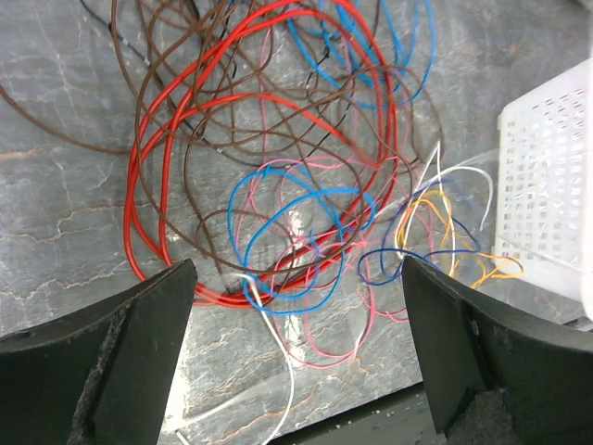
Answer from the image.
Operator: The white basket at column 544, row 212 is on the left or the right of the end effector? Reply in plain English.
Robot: Measured against the claw, the white basket at column 544, row 212 lies right.
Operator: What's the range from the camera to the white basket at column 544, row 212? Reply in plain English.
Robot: Relative to the camera, the white basket at column 544, row 212 sits at a depth of 354 mm.
